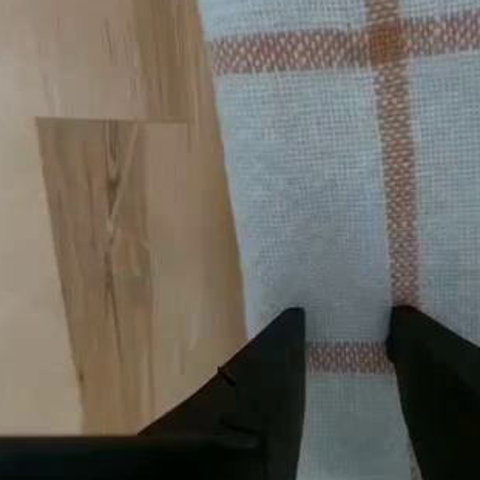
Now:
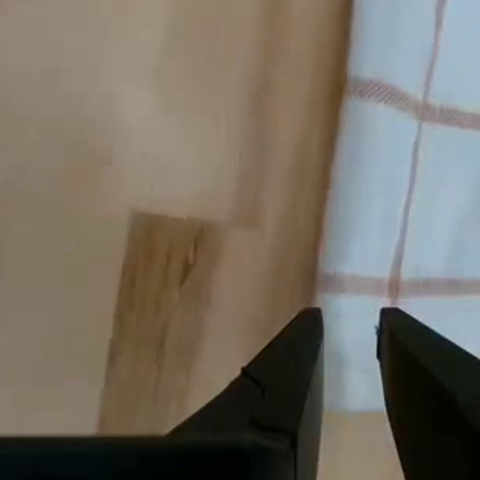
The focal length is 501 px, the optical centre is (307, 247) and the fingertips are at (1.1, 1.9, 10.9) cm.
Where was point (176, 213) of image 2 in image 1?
[83, 116]
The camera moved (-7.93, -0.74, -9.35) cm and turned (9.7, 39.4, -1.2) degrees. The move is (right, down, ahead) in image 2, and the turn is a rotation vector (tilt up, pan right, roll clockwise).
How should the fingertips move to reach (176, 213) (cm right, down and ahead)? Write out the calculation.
In image 1: (83, 116)
Lens distortion: small
Without the rotation = (83, 116) rotated by (-9.7, -39.4, 1.2) degrees = (-645, 110)
Parallax in x = -645 - 176 = -821 px
Pixels from centre = -645 - 307 = -952 px
Depth = (focal length · move right - pixels from centre · move ahead) / parallax = (501 · (-7.93) - (-952) · (-9.35)) / (-821) = (-3972.93 - 8901.2) / (-821) = -12874.13 / (-821) = 15.7 cm
Right of the camera = (x - centre x) · depth / focal length = (176 - 307) · 15.7 / 501 = -4.1 cm
Down from the camera = (y - centre y) · depth / focal length = (213 - 247) · 15.7 / 501 = -1.1 cm
Offset = (right, down, depth) - fingertips = (-4.1, -1.1, 15.7) - (1.1, 1.9, 10.9) = (-5.2, -3.0, 4.8) cm
Between the fingers? no
